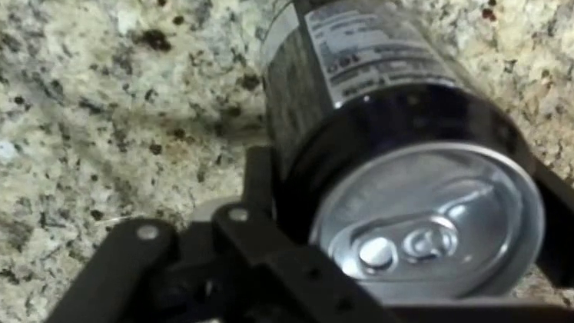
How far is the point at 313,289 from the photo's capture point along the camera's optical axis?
0.301 ft

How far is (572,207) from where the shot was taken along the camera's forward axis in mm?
129

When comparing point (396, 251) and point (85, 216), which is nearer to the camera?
point (396, 251)

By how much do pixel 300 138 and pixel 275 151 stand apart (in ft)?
0.06

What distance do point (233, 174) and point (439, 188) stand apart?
0.435 feet

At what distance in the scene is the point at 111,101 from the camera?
0.22 metres

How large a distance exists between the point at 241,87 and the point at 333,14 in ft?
0.21

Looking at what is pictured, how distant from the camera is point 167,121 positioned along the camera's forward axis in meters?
0.23

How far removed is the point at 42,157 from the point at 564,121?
0.786 ft

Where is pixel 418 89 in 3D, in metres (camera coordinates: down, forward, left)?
(-0.017, 0.135, -0.032)

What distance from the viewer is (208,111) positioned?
0.23 metres

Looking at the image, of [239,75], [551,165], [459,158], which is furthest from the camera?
[551,165]

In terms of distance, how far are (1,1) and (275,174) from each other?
0.12 meters

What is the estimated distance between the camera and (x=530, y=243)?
0.14 metres

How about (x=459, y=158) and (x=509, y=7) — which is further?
(x=509, y=7)

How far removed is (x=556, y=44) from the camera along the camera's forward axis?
251mm

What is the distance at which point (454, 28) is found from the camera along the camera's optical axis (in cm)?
23.6

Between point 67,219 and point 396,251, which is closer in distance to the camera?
point 396,251

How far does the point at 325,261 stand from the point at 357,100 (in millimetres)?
51

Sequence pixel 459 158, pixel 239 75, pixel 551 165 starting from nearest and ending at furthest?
pixel 459 158, pixel 239 75, pixel 551 165

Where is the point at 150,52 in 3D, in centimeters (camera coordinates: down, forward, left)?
(-4.2, 21.5, 5.3)

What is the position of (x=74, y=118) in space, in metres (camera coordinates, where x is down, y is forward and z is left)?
(-0.017, 0.223, 0.084)

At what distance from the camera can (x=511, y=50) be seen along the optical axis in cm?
24.8
